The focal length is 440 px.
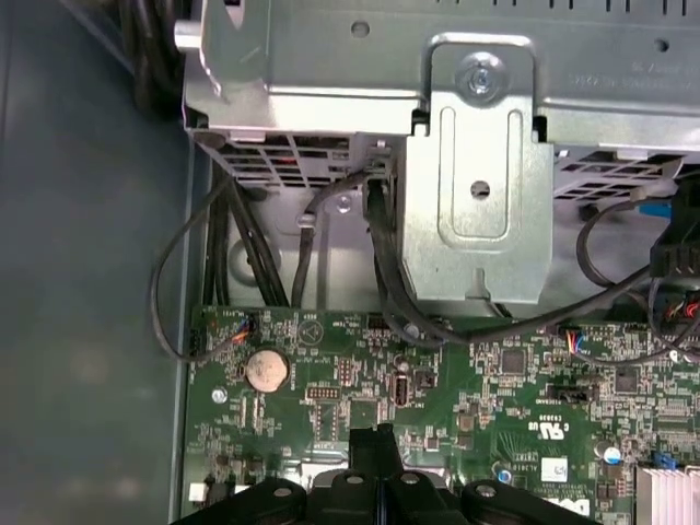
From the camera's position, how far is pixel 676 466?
0.21 m

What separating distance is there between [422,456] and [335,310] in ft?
0.28

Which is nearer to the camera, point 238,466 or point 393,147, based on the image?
point 393,147

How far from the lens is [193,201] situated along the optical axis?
213 mm

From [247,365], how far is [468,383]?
0.11m

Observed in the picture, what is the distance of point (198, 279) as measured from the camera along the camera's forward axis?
0.23 meters

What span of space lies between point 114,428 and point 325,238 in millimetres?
130

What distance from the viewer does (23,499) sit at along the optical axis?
0.349ft

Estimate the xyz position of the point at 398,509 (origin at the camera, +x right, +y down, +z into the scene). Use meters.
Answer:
(0.011, 0.054, 0.096)

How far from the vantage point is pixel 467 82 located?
0.461 feet

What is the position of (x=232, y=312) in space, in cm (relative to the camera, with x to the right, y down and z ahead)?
(-5.8, 2.3, 21.8)

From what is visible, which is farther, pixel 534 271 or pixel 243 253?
pixel 243 253

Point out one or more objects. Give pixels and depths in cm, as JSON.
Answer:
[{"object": "round coin battery", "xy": [267, 370], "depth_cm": 21.0}, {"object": "metal drive bracket", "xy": [476, 198], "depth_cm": 13.9}, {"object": "green motherboard", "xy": [492, 384], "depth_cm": 21.7}]

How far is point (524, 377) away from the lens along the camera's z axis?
21.7cm

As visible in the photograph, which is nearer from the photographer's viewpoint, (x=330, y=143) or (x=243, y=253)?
(x=330, y=143)

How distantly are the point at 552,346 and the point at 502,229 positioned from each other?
110mm

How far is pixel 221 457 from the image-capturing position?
21.4 cm

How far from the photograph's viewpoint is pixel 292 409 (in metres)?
0.21
